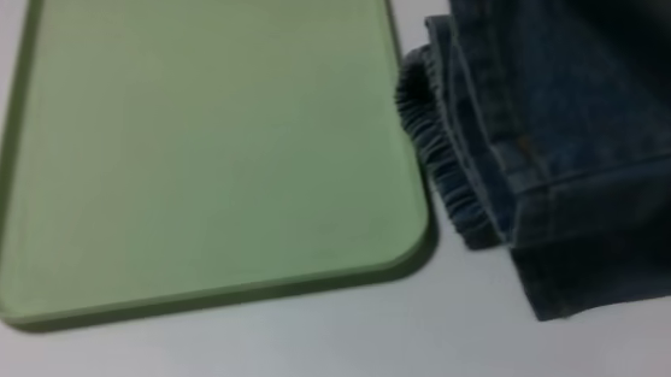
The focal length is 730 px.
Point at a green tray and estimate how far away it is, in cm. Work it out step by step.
Position in the image: (207, 152)
Opposite edges: (3, 152), (411, 152)
Apparent size = 411 - 3 = 408 px
Physical size ≈ 22.5 cm
Depth = focal length × physical size / apparent size = 730 × 22.5 / 408 = 40.3 cm
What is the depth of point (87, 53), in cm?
43.1
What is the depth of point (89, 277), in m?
0.356
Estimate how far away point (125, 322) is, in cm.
34.6
